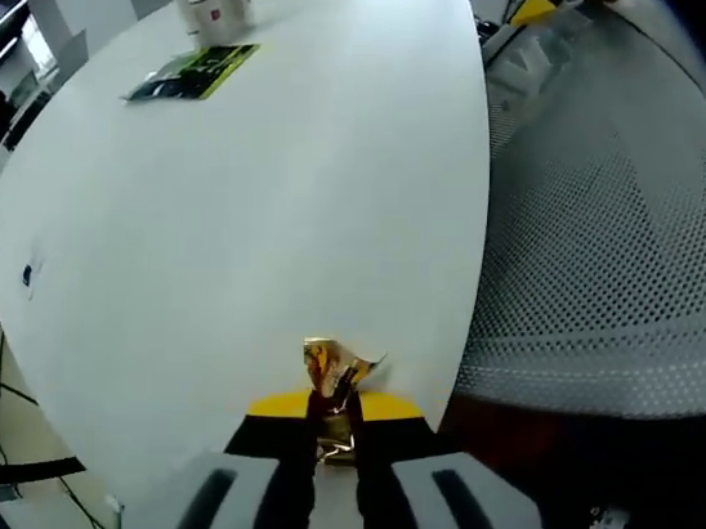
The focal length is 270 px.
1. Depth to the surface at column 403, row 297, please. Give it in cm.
13.7cm
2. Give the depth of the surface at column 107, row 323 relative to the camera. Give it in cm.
12.1cm
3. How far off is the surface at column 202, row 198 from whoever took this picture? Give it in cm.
15.3cm
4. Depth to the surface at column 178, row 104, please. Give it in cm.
19.1cm
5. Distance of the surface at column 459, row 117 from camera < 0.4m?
Yes
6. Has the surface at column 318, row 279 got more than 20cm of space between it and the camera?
No
